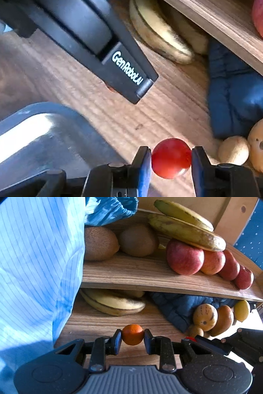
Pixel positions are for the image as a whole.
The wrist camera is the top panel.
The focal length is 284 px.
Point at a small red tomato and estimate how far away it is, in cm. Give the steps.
Location: (172, 158)
Endpoints: (170, 179), (172, 137)
Size in pixels = √((172 − 170)² + (179 − 137)²) = 42 px
True size ≈ 2.1 cm
Depth = focal length × true size / size in pixels = 284 × 2.1 / 42 = 14.2 cm
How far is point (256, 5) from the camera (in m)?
0.242
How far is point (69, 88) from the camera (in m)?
0.243
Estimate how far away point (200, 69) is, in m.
0.309
